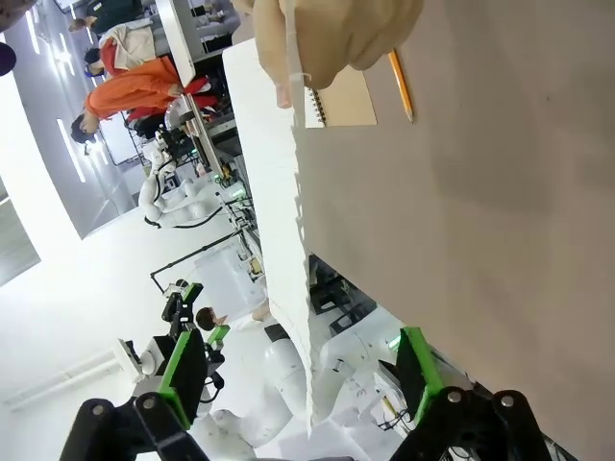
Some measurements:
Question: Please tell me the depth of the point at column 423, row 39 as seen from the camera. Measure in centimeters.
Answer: 26.4 cm

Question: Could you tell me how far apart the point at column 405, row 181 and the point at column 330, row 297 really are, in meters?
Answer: 3.249 m

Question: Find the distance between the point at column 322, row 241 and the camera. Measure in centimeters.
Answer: 81.6 cm

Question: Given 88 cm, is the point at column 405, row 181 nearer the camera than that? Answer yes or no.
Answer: yes

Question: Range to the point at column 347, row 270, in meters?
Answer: 0.752 m

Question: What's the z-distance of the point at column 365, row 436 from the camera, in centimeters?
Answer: 111.5 cm

